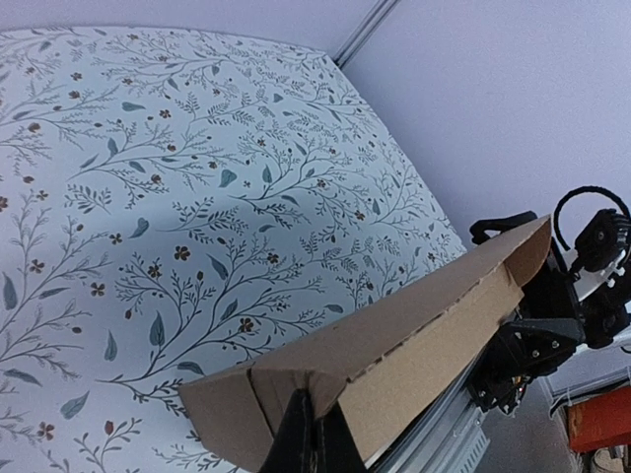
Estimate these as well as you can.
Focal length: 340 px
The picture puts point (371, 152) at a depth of 63 cm.
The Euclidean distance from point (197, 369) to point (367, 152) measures 49 cm.
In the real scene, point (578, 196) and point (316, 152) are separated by 52 cm, point to point.
